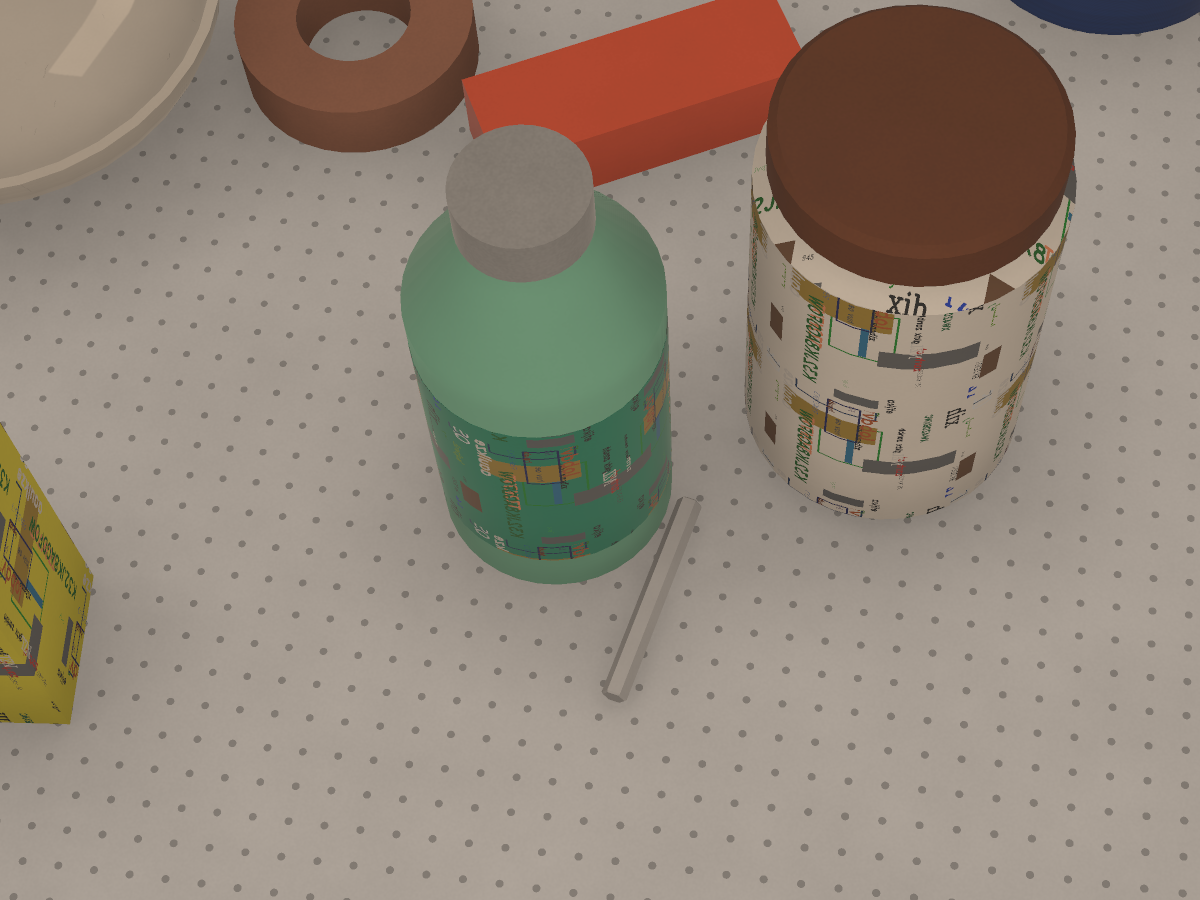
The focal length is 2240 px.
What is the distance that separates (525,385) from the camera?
18.68 inches

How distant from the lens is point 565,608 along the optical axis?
559 millimetres

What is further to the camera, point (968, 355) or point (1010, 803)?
point (1010, 803)

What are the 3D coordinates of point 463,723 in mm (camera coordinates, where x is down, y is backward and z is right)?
(67, -546, -33)

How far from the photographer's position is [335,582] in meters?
0.56

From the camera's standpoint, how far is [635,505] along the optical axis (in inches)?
21.25

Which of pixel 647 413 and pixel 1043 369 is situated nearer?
pixel 647 413

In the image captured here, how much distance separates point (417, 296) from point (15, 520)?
4.19 inches

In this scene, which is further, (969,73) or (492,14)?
(492,14)

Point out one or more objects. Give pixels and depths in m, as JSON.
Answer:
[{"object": "bottle", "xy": [542, 360], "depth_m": 0.471}]

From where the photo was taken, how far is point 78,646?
555 millimetres

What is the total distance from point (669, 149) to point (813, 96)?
143mm

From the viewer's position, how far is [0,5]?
2.121ft

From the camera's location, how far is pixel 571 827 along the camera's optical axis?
0.53 metres

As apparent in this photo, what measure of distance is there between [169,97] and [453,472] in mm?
143

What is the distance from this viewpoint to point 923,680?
0.55 m

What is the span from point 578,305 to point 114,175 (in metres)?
0.21

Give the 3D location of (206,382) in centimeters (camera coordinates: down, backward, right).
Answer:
(-1.8, -59.2, -10.4)
